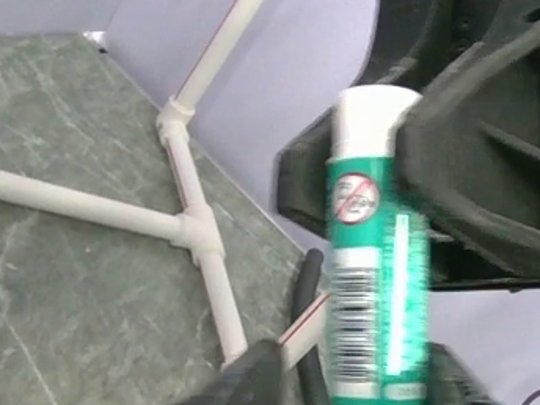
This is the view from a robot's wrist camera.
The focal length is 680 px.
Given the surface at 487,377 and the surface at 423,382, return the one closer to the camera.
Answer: The surface at 423,382.
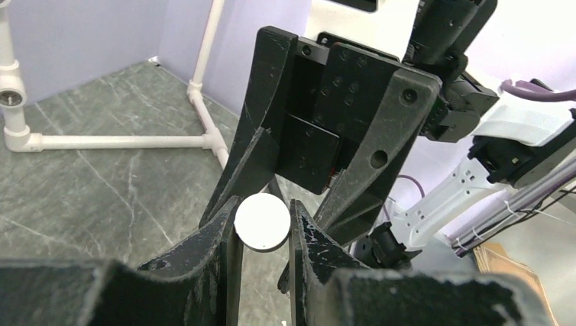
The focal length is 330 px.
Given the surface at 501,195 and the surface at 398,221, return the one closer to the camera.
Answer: The surface at 398,221.
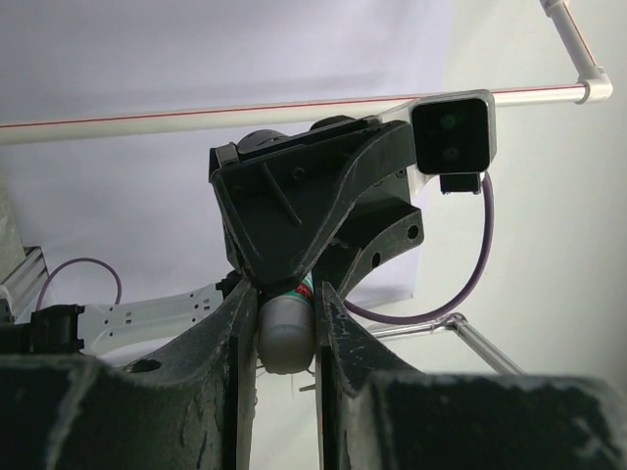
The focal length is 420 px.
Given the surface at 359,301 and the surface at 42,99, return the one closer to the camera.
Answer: The surface at 42,99.
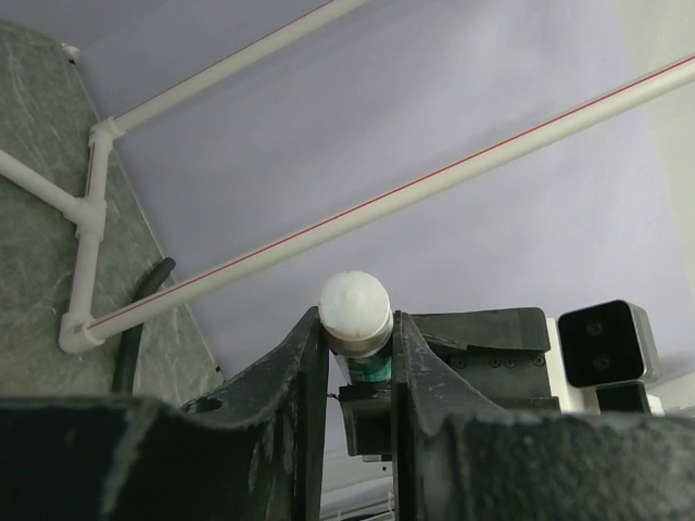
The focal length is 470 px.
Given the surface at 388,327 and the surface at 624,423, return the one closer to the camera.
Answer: The surface at 624,423.
